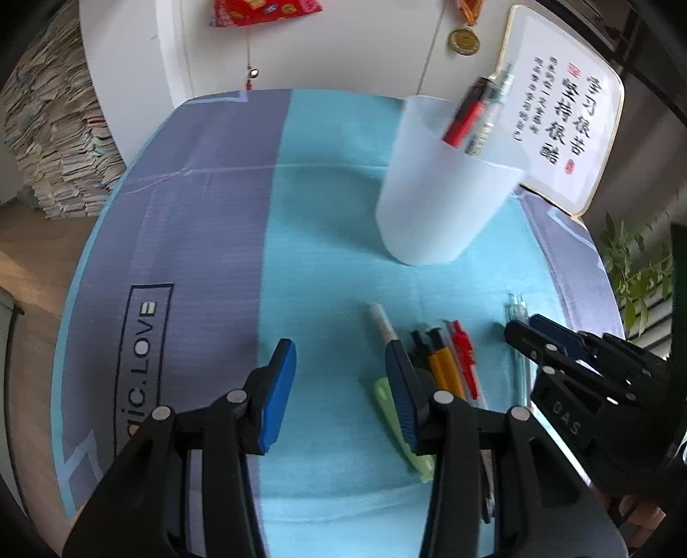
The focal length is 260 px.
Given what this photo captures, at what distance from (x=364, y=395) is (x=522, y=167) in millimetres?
153

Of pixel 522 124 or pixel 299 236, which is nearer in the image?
pixel 299 236

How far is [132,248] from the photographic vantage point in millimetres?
156

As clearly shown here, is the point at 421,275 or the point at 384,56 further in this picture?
the point at 384,56

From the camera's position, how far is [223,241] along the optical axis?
0.555ft

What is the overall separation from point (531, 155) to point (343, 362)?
306mm

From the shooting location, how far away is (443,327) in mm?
161

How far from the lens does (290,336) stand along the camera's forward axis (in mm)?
147

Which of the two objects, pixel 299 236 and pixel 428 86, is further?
pixel 428 86

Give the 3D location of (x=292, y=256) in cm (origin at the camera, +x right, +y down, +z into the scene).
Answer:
(-3.5, -1.6, 17.1)

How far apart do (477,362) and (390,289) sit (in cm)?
7.7

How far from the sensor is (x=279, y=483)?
0.348 feet

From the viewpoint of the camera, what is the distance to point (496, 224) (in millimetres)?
213

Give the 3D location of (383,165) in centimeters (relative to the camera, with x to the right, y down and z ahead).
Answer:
(3.6, -10.7, 22.7)

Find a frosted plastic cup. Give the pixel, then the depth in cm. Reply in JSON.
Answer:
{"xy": [442, 188], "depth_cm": 11.7}

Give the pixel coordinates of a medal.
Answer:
(463,39)

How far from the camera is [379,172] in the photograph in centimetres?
22.0

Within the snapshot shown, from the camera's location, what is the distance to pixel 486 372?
14.9cm

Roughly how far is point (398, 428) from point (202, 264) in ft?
0.516

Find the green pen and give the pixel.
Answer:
[387, 402]
